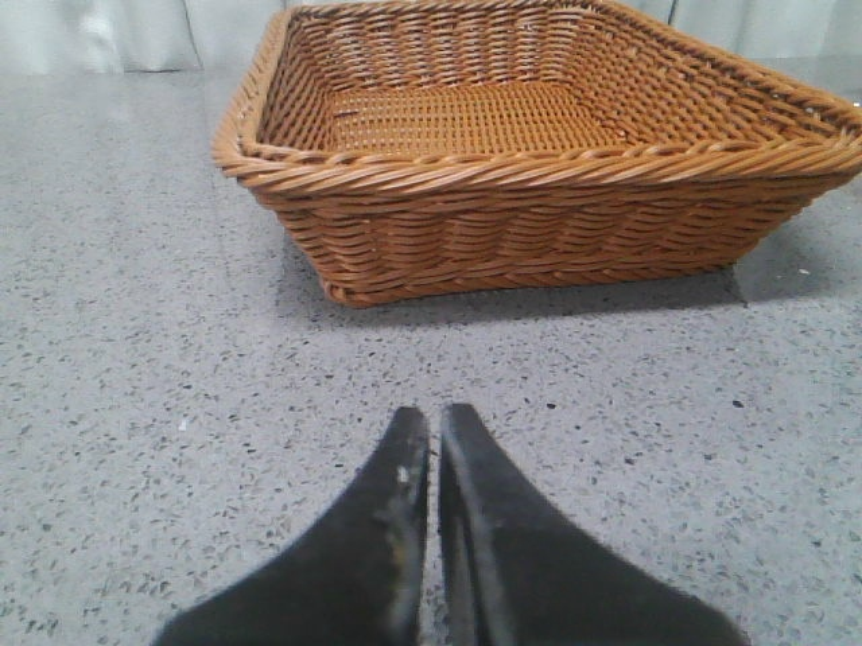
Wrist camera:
How far must the end effector move forward until its tips are level with the brown wicker basket at (539,217), in meters? -> 0.123 m
How far is the brown wicker basket at (539,217) displaced vertically from the end effector's aim, in the end effector frame, in meters? -> Up by 0.018 m
Need to know: does aligning with the brown wicker basket at (539,217) require a leftward move of the jaws? Write 1 for yes and 0 for no. -> 0
